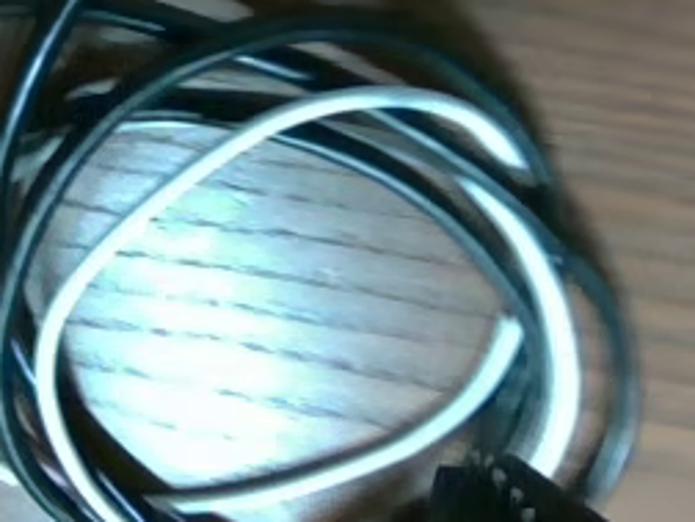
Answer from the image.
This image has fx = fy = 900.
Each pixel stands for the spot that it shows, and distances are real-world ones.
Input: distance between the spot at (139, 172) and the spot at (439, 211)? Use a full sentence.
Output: From the spot at (139, 172) to the spot at (439, 211) it is 0.047 m.
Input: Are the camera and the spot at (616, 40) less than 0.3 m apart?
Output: Yep.
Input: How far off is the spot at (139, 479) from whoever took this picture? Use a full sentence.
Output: From the viewpoint of this photo, the spot at (139, 479) is 0.166 m away.
